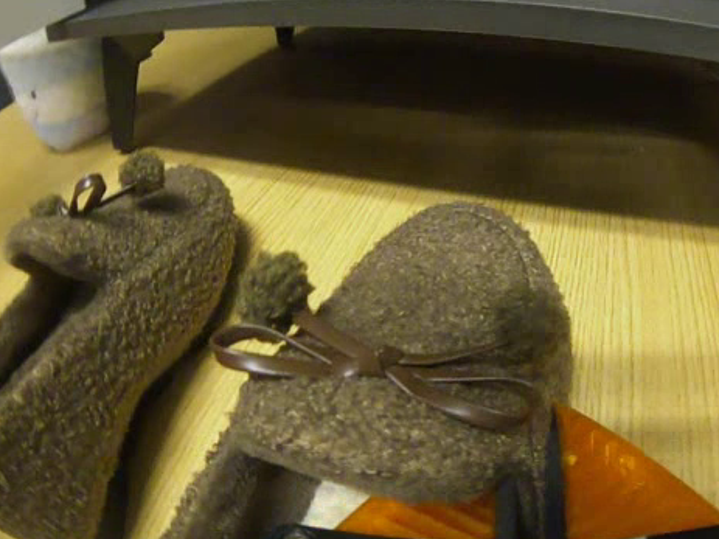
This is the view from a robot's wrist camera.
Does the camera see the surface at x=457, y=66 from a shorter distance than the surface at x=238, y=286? no
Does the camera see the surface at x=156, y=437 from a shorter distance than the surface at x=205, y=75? yes
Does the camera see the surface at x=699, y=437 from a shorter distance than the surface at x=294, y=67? yes
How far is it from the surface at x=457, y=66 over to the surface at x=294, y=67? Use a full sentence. The distance from the surface at x=457, y=66 to the surface at x=294, y=67 is 16.3 cm.
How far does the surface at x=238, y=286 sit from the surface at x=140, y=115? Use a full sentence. As the crow flies, the surface at x=140, y=115 to the surface at x=238, y=286 is 29.4 cm.
